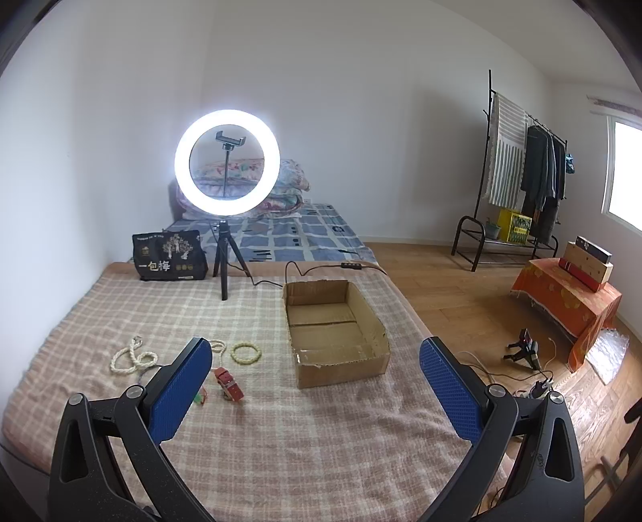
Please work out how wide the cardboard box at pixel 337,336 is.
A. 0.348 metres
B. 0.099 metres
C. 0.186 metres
C.
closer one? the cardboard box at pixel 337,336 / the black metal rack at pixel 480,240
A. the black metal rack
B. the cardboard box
B.
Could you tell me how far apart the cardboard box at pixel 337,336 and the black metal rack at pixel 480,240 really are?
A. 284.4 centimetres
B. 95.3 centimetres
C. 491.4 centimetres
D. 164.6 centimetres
D.
